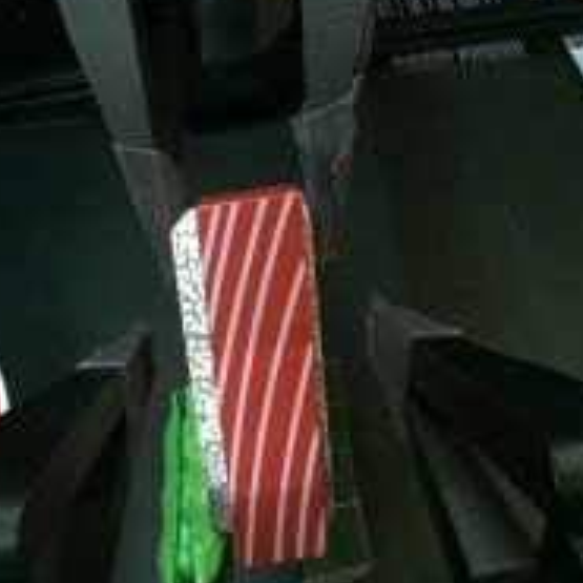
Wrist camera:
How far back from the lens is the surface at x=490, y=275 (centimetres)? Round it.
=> 37 centimetres
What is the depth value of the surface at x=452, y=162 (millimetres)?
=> 414 millimetres
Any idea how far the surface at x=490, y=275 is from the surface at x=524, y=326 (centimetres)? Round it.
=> 4 centimetres
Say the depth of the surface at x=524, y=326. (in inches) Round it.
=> 14 inches
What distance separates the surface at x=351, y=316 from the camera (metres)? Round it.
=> 0.35 metres
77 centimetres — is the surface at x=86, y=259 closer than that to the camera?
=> Yes
